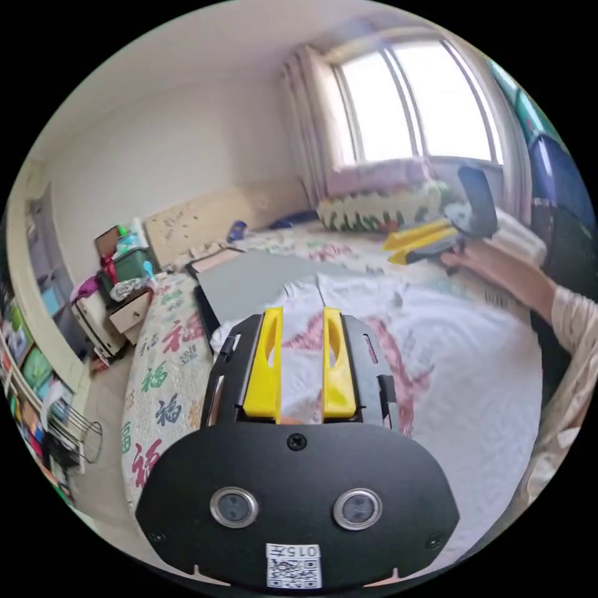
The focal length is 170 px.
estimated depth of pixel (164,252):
164 cm
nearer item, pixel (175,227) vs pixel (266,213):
pixel (175,227)
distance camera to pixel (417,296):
45 cm
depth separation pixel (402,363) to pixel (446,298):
10 cm
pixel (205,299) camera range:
76 cm
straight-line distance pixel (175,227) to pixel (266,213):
120 cm
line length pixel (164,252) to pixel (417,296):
237 cm
